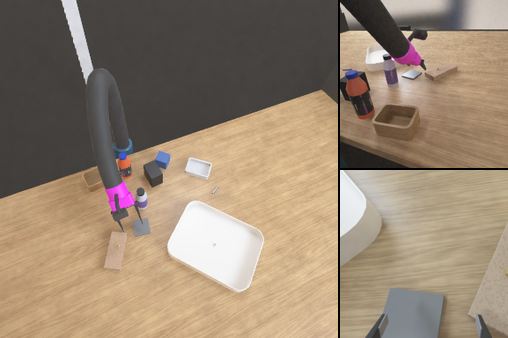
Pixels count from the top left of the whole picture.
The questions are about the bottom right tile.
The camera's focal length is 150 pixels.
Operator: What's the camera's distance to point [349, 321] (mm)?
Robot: 178 millimeters
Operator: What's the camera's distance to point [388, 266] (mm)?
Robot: 196 millimeters
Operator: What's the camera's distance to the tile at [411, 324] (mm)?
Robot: 149 millimeters
